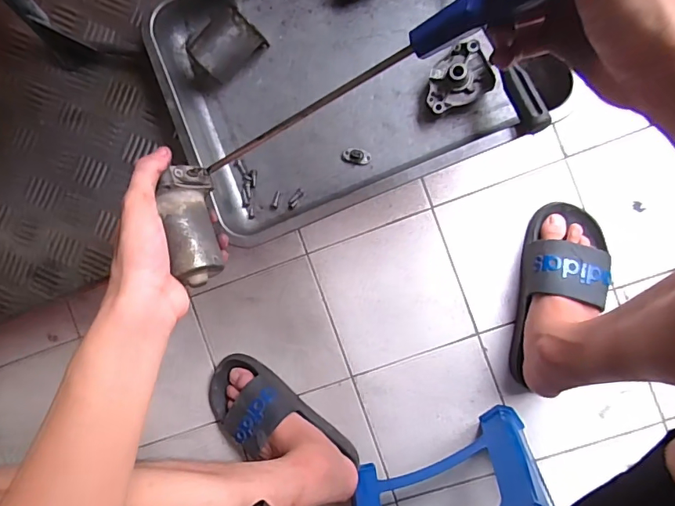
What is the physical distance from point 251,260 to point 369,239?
0.601 ft

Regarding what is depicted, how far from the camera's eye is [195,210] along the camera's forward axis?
37.9 centimetres

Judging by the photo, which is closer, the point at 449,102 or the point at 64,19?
the point at 449,102

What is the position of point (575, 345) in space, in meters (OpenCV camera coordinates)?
(0.272, 0.106, 0.529)

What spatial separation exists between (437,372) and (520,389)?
0.119 m

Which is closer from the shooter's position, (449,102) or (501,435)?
(449,102)

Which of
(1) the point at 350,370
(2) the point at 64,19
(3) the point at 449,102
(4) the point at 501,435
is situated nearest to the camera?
(3) the point at 449,102

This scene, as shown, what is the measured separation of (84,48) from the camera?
53.8 cm

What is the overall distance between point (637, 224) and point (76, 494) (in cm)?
72.1

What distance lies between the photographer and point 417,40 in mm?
270

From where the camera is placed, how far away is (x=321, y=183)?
509 mm

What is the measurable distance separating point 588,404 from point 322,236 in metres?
0.466

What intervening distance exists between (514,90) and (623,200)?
1.189 feet

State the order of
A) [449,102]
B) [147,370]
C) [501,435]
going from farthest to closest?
[501,435], [449,102], [147,370]

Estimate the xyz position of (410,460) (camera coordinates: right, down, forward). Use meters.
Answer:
(0.111, 0.313, 0.698)

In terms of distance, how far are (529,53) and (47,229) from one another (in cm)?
55.5

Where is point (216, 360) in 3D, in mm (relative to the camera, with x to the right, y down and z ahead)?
(-190, 169, 724)

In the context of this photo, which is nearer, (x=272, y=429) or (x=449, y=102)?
(x=449, y=102)

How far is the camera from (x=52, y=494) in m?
0.270

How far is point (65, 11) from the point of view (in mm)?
550

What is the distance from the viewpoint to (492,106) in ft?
1.598

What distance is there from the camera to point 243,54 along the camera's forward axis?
492 mm

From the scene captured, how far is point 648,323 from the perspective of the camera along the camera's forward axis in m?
0.413
